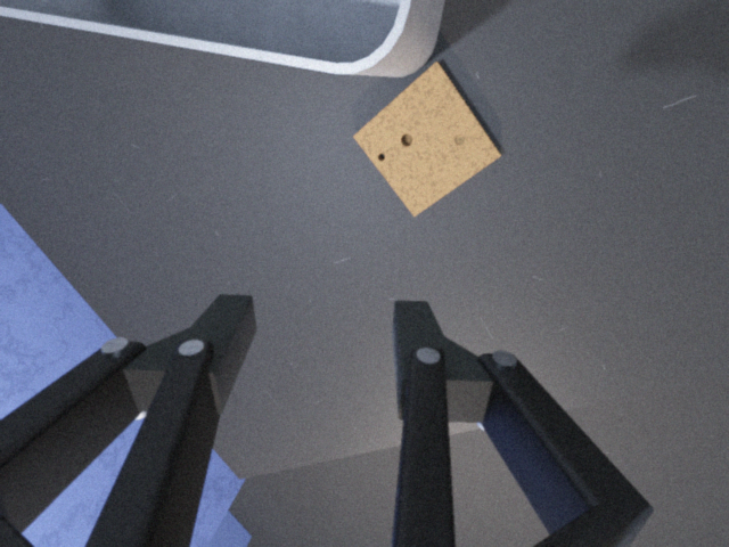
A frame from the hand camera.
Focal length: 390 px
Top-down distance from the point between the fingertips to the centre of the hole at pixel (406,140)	3 centimeters
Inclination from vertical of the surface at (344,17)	90°
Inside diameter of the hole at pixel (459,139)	1 centimeter
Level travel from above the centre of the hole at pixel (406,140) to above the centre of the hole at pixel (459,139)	5 centimeters
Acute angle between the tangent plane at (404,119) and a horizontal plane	0°
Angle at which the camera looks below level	60°
